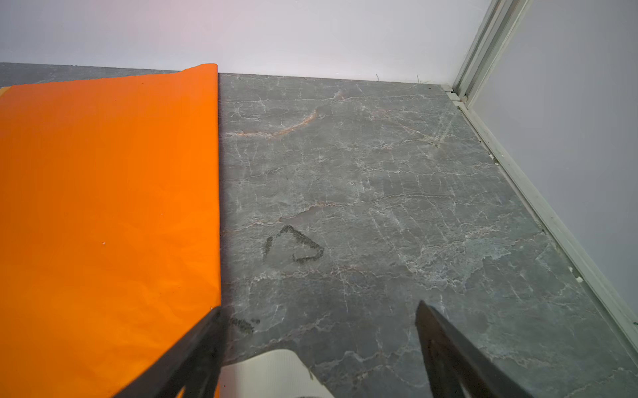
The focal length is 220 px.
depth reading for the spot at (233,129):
279 mm
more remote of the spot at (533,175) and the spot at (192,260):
the spot at (533,175)
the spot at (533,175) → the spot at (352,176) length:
223 mm
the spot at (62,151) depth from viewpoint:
238 mm
